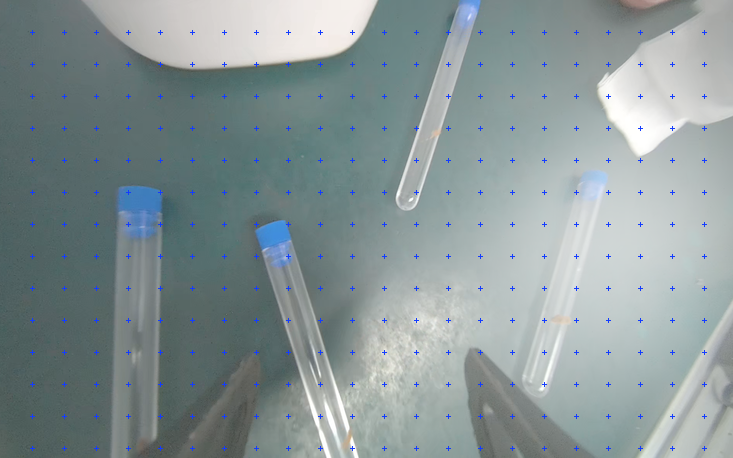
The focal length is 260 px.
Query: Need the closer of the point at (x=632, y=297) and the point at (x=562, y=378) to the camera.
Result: point at (x=562, y=378)
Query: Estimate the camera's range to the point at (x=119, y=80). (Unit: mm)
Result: 126
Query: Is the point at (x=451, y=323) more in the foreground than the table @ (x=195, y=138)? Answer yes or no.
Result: No
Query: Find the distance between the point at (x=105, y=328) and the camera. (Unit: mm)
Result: 114
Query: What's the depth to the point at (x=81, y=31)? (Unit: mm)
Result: 123
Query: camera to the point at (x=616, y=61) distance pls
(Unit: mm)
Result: 243
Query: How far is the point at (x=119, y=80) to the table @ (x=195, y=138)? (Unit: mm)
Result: 43
